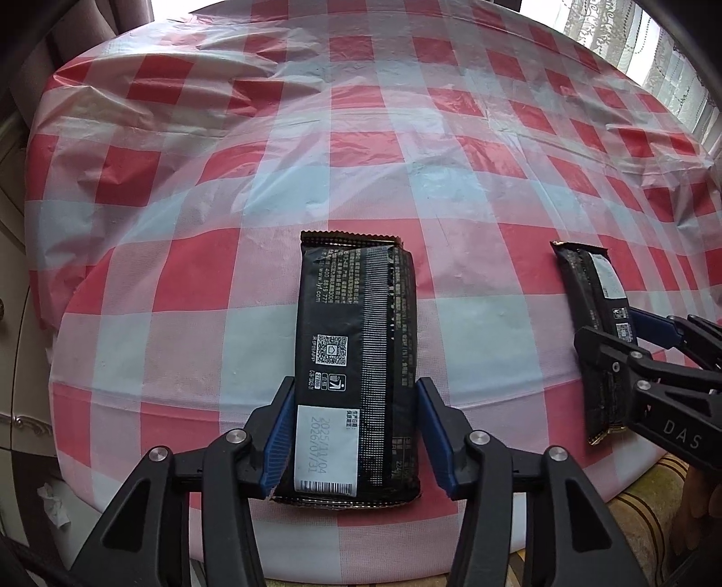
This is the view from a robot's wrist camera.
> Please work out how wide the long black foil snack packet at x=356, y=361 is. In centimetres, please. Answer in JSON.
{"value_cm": 5.1}
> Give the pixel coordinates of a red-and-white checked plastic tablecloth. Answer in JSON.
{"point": [361, 158]}
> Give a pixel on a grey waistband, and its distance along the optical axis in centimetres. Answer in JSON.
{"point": null, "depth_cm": null}
